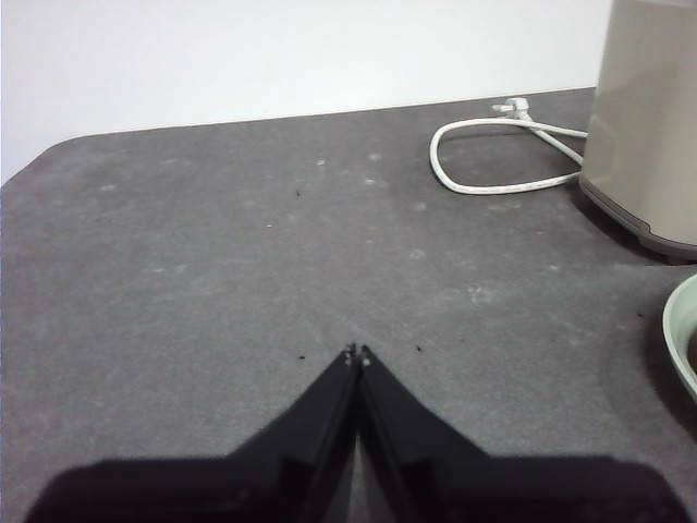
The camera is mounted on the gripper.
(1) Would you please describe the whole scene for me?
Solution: A mostly empty dark grey tabletop stands in front of a white wall, with a few small specks and marks on it. On the right are part of a beige appliance, a looped white cord with a plug, and the edge of a pale green round dish. The dark gripper fingers appear at the bottom of the view.
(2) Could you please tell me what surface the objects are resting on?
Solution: They are resting on a dark grey tabletop.
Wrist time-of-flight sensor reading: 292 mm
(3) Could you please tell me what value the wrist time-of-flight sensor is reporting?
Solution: The wrist time-of-flight sensor is reporting 292 mm.
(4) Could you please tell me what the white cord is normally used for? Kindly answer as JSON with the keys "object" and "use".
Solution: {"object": "white cord", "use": "connecting an electrical appliance to a power outlet"}
(5) Which is nearest the camera out of the point at <570, 406> and the toaster at pixel <648, 121>?
Solution: point at <570, 406>
